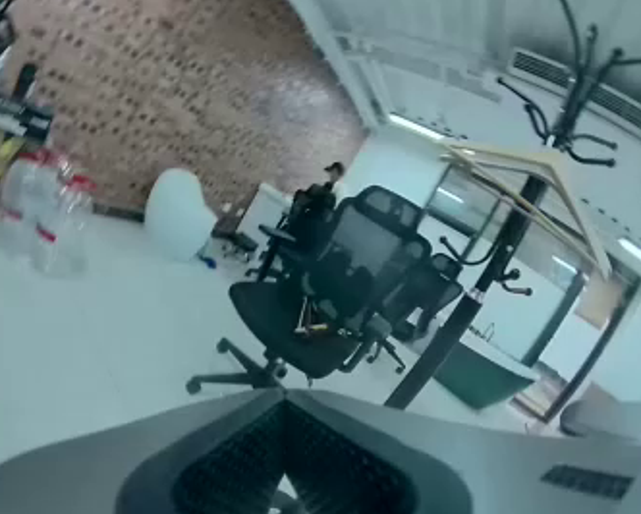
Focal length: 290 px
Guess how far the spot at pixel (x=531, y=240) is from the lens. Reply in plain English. Looking through the camera, the spot at pixel (x=531, y=240) is about 5582 mm away.
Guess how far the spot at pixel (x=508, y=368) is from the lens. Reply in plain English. Looking through the camera, the spot at pixel (x=508, y=368) is about 3978 mm away.
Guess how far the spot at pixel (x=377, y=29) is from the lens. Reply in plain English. Looking through the camera, the spot at pixel (x=377, y=29) is about 3599 mm away.
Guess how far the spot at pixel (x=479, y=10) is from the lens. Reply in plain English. Looking through the camera, the spot at pixel (x=479, y=10) is about 2439 mm away.
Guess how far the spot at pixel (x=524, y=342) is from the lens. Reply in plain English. Looking through the camera, the spot at pixel (x=524, y=342) is about 5497 mm away.
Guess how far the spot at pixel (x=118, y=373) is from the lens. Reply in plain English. Looking through the camera, the spot at pixel (x=118, y=373) is about 1434 mm away.
